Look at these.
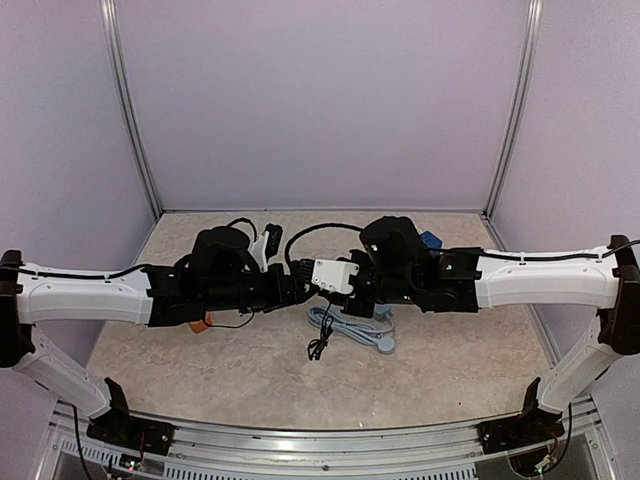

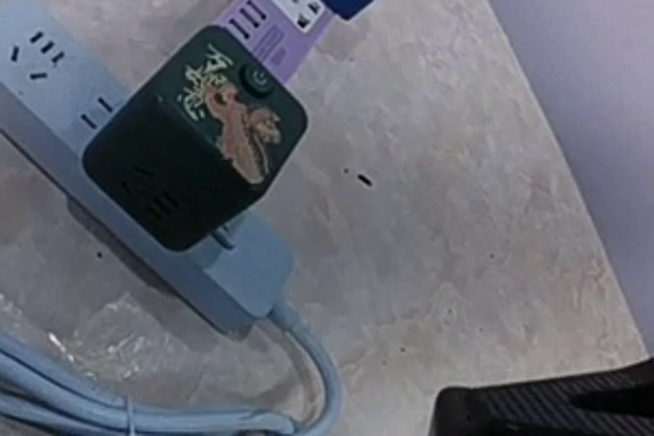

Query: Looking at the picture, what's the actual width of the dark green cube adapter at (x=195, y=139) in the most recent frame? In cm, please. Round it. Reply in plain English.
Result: 7 cm
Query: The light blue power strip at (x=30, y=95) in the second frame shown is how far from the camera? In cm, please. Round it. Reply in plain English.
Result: Looks like 27 cm.
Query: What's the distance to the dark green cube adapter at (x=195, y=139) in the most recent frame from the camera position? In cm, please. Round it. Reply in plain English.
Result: Depth: 25 cm.
